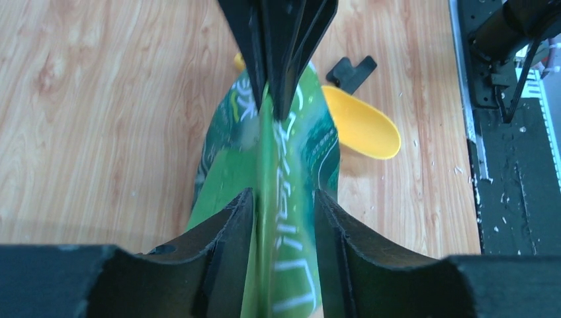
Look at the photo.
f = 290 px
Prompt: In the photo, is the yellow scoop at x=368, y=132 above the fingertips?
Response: yes

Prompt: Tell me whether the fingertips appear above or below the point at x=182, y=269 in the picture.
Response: above

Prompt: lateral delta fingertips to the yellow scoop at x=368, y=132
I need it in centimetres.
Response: right: 9.6 centimetres

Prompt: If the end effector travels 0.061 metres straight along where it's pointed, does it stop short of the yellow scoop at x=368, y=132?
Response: yes

